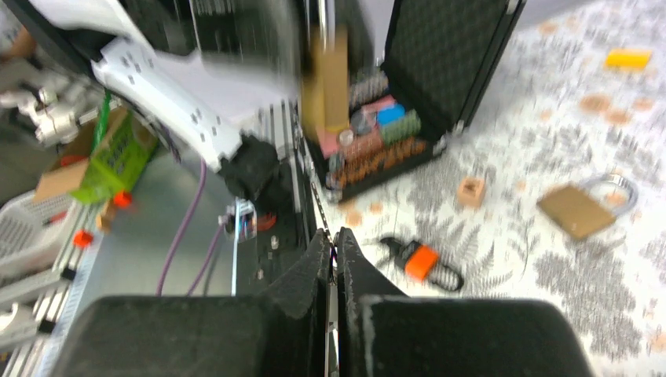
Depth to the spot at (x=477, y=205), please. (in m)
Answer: 0.460
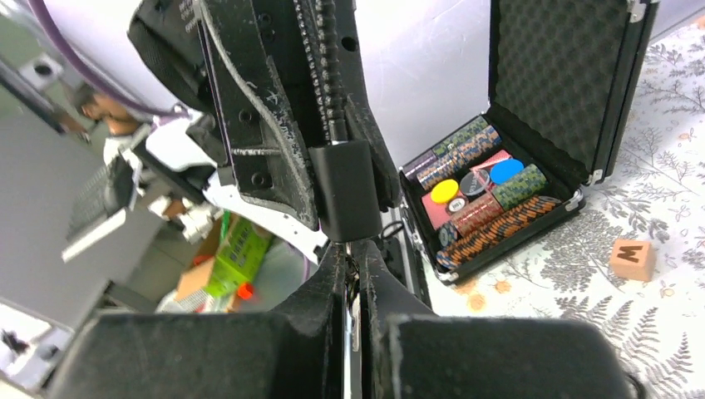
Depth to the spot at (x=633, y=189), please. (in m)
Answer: 0.426
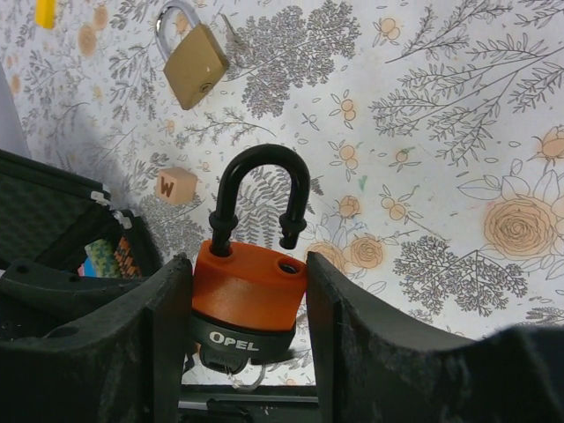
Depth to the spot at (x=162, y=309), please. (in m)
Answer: 0.093
